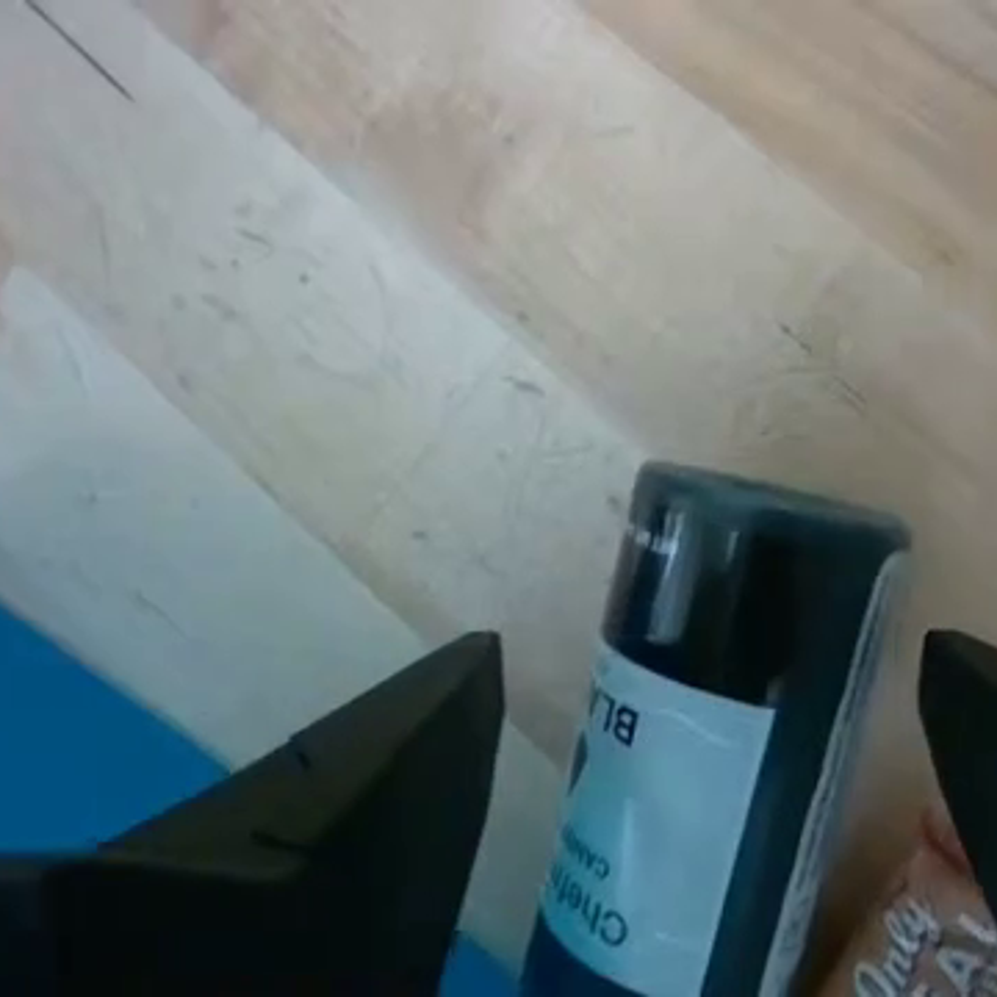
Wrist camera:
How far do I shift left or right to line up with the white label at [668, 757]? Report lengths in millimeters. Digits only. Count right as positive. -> -7
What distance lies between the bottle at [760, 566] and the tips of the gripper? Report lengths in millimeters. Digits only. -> 18
